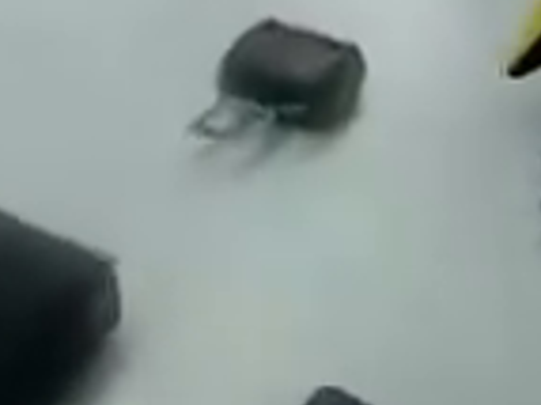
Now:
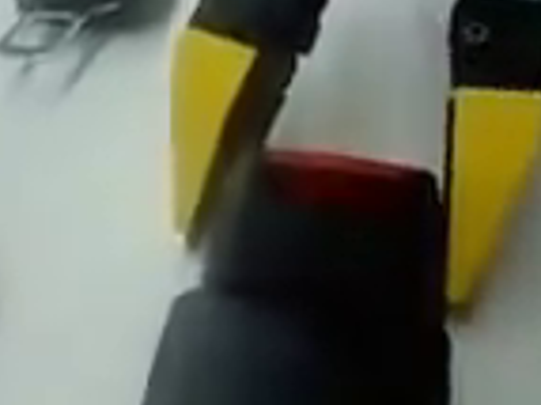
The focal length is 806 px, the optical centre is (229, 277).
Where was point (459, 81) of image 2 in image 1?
moved
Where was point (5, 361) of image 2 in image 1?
[146, 390]
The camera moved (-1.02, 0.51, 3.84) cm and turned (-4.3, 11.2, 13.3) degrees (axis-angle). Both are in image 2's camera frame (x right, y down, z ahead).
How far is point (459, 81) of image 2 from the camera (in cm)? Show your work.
In image 1: it moved, so can't triangulate
Depth by eye: about 17.3 cm
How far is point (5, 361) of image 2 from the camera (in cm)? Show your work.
In image 1: (146, 390)
Lens distortion: too large to triangulate
Depth by eye: about 16.4 cm
